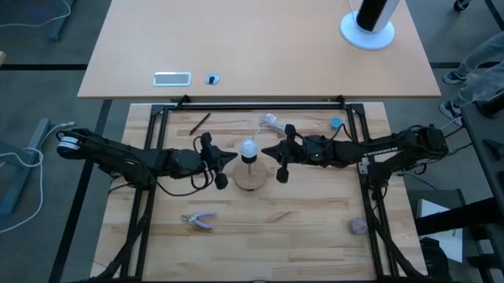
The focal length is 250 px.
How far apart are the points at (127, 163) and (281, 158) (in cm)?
53.1
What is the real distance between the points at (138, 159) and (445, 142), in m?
0.848
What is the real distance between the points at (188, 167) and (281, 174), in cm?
27.9
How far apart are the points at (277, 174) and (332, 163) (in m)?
0.166
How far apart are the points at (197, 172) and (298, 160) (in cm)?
31.4
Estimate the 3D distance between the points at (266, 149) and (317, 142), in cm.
19.4
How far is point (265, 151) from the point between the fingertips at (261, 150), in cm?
1.9
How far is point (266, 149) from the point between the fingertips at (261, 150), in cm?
2.1
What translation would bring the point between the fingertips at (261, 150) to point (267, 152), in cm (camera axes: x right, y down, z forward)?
1.8, 0.5, -1.8
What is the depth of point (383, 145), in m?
0.694
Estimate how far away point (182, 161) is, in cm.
67.9
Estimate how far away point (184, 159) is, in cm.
68.1
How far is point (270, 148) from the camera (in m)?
0.829
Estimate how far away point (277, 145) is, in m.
0.816
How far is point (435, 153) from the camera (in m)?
0.662
